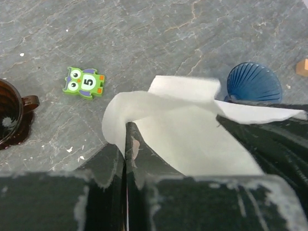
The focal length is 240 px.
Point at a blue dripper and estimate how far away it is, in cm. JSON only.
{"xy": [254, 82], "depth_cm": 41.7}
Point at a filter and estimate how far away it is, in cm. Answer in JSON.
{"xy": [179, 131], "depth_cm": 13.9}
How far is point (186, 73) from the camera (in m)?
0.474
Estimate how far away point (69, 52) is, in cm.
46.2
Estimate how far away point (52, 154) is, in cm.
40.7
